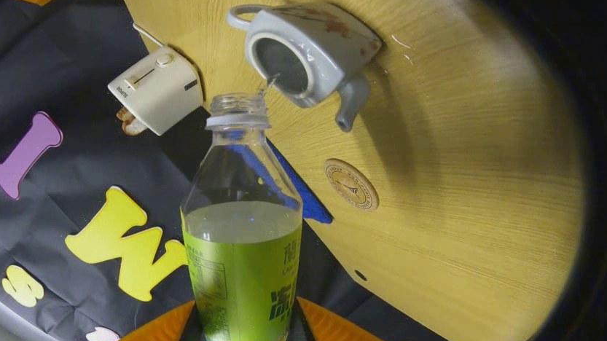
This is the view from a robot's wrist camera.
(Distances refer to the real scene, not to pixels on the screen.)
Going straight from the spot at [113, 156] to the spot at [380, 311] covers 1.128 m.
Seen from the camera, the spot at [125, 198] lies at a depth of 0.490 m.
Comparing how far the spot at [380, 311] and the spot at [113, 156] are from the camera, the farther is the spot at [380, 311].
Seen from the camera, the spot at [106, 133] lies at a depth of 0.463 m.
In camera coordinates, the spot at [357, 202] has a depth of 0.362 m.
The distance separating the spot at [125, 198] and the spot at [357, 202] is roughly 0.576 m.
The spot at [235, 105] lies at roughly 0.093 m from the camera.
